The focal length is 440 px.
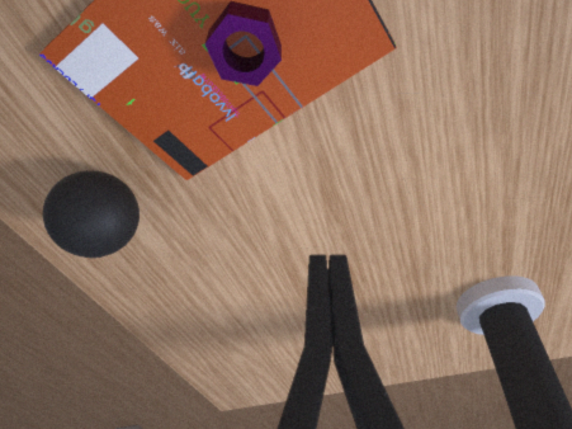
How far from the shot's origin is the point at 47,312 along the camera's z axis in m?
1.893

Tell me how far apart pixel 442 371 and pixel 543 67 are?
452 millimetres

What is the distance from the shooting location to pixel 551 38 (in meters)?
0.281

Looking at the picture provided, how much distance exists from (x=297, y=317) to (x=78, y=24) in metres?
0.360

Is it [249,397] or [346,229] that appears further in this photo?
[249,397]

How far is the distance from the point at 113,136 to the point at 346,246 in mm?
224

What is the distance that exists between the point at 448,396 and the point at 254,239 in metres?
2.589

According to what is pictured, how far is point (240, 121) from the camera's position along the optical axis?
0.314m

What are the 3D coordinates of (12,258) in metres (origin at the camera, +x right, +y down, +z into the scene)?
(-0.995, 0.161, 1.642)

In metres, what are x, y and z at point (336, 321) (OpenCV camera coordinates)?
(0.013, 0.028, 0.114)

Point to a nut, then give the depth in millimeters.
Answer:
[234,61], 271 millimeters

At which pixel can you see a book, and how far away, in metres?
[174,14], 0.264 metres

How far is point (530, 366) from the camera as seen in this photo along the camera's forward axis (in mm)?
401

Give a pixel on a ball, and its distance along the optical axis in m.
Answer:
[90,213], 0.312 m

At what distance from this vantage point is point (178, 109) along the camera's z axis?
0.308 m

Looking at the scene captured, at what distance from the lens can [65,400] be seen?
8.250 ft

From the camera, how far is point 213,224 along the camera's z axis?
1.309 ft

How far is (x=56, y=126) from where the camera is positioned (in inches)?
12.92
